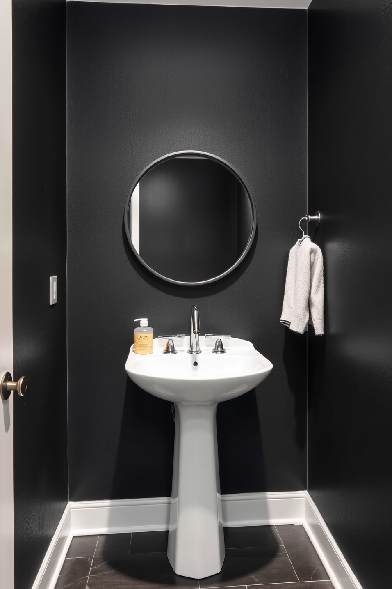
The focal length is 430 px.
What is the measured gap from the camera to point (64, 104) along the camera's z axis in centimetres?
190

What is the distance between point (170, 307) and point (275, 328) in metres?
0.50

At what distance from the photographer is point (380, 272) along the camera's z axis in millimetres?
1327

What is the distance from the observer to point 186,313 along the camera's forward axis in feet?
6.57

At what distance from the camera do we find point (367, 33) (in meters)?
1.40

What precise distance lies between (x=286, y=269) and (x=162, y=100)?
0.95 metres

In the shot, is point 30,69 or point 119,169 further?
point 119,169

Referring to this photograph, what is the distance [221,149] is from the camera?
1.99m

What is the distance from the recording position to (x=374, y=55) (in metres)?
1.35

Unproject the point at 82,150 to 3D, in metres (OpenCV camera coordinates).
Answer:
(-0.51, -0.65, 1.96)

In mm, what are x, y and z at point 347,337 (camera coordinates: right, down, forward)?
(551, 154, 1584)

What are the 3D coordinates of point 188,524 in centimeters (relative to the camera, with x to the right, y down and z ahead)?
(-3, 89, 169)

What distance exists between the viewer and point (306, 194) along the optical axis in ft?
6.68

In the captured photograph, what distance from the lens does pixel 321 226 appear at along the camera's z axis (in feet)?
6.13

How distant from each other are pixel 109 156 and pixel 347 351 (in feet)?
4.30

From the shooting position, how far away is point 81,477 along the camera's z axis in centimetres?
201

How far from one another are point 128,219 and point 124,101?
532mm

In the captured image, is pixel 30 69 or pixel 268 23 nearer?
pixel 30 69

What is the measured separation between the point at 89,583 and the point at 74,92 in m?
2.03

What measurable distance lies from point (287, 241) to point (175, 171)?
61 centimetres
